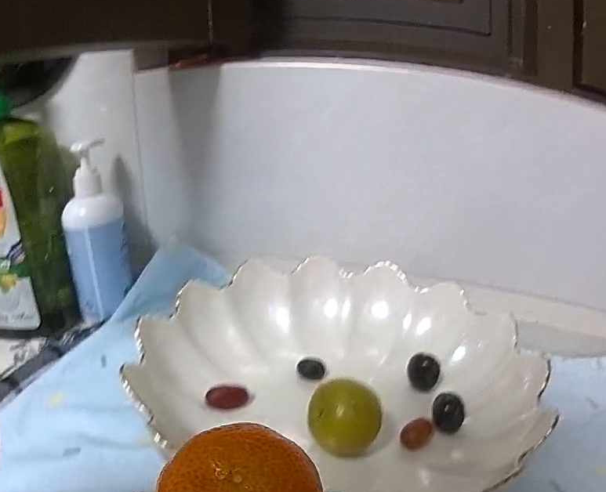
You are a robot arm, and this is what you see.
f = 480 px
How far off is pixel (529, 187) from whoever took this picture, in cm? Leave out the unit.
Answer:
39.6
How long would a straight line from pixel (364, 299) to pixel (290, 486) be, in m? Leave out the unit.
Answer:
0.334
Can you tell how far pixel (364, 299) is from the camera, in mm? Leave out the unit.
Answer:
427
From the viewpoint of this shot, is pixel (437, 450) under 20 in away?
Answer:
Yep
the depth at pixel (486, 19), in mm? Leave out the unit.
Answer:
483
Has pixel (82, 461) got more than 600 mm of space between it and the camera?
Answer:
Nope
